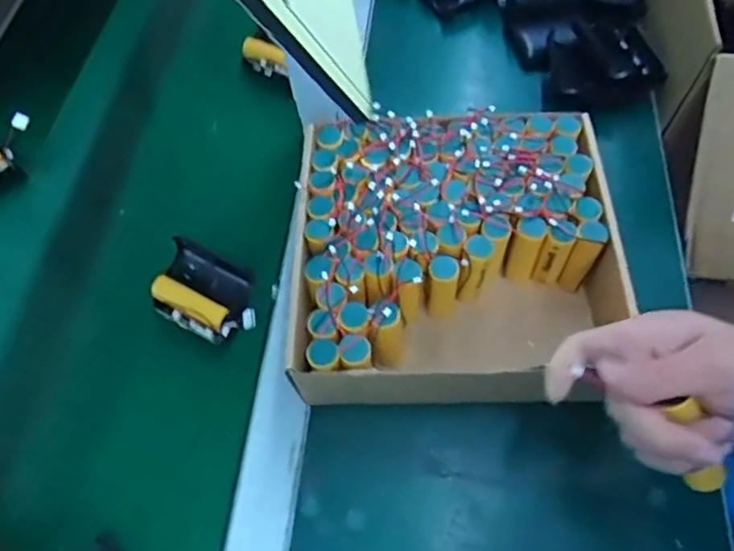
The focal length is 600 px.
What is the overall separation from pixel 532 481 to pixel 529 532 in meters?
0.03

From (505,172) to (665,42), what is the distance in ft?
0.82

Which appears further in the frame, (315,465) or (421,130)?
(421,130)

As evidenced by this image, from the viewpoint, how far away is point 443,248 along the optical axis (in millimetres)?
443

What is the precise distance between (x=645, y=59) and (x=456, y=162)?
0.25 meters

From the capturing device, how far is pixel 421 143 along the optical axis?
1.597 feet

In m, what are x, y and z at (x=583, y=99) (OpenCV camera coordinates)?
(0.206, -0.167, 0.571)

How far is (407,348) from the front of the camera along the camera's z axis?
0.48 metres

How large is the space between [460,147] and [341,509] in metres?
0.29

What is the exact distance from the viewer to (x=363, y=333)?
0.41 m

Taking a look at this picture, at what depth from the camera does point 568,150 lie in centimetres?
48.2

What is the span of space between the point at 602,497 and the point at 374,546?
0.536 feet

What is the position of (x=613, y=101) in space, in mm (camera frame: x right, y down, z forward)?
(236, -167, 574)

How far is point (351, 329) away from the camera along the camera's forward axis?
1.359ft

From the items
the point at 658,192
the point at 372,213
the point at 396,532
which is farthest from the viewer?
the point at 658,192

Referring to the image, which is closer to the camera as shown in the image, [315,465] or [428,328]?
[315,465]

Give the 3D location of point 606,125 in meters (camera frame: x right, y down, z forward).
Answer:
(0.231, -0.145, 0.579)

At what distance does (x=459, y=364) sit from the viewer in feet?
1.56

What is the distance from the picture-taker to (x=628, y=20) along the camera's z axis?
595 millimetres

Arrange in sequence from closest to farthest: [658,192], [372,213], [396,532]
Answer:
[396,532], [372,213], [658,192]

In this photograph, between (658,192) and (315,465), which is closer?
(315,465)

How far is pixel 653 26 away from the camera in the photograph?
1.931 ft

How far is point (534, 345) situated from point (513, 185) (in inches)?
4.99
